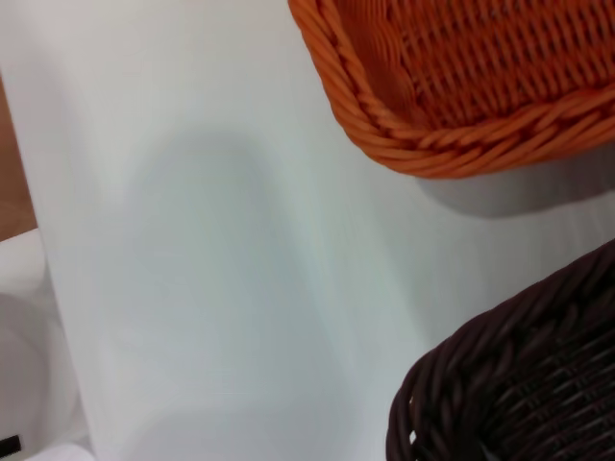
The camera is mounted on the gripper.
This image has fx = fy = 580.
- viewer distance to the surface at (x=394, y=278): 260 mm
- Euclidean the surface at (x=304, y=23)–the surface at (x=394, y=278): 118 mm
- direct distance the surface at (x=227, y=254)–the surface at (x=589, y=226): 162 mm
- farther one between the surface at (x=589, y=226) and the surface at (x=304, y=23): the surface at (x=589, y=226)
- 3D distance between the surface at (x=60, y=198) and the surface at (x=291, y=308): 153 mm
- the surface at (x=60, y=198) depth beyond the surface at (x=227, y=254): 47 mm
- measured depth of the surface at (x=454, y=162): 180 mm
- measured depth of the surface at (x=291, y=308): 269 mm
